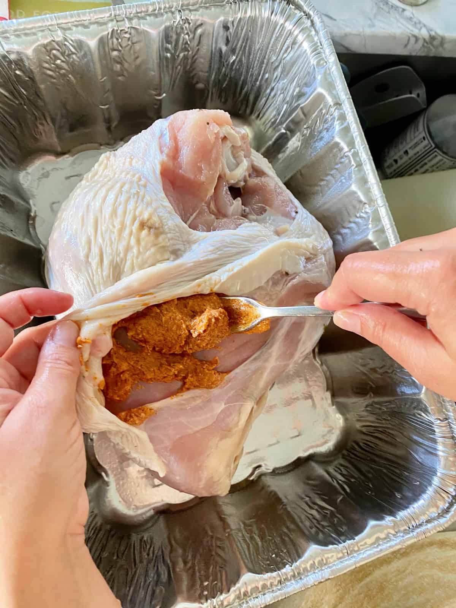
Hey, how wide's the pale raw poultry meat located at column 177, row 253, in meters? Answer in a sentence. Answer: In reality, the pale raw poultry meat located at column 177, row 253 is 0.182 meters wide.
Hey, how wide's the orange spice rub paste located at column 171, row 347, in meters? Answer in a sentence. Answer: In reality, the orange spice rub paste located at column 171, row 347 is 0.056 meters wide.
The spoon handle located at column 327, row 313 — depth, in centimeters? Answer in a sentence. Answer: The depth of the spoon handle located at column 327, row 313 is 29.7 centimeters.
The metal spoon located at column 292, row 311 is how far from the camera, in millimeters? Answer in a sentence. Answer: Seen from the camera, the metal spoon located at column 292, row 311 lies at a depth of 300 millimeters.
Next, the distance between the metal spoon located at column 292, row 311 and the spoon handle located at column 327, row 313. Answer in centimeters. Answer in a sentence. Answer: As the crow flies, the metal spoon located at column 292, row 311 to the spoon handle located at column 327, row 313 is 2.0 centimeters.
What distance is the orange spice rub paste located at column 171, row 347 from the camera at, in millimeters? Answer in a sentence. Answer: The camera sees the orange spice rub paste located at column 171, row 347 at a depth of 307 millimeters.
